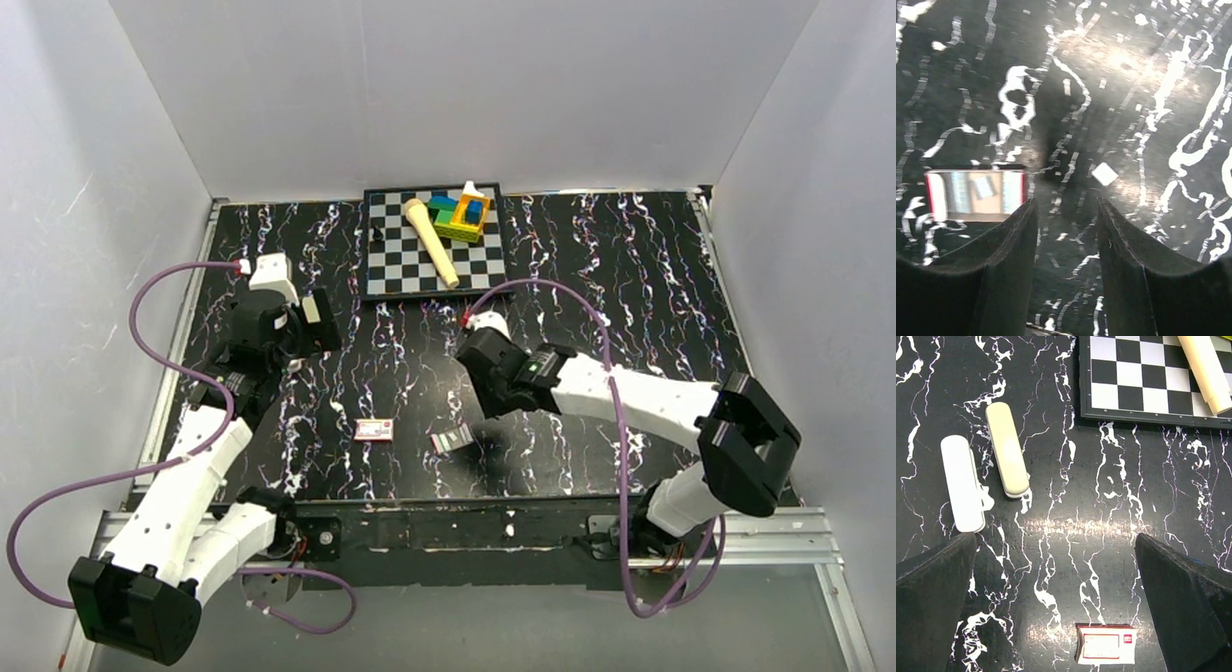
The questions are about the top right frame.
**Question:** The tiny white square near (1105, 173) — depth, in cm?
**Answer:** 22.2

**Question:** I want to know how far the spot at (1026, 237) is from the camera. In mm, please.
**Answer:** 108

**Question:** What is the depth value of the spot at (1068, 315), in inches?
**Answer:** 10.1

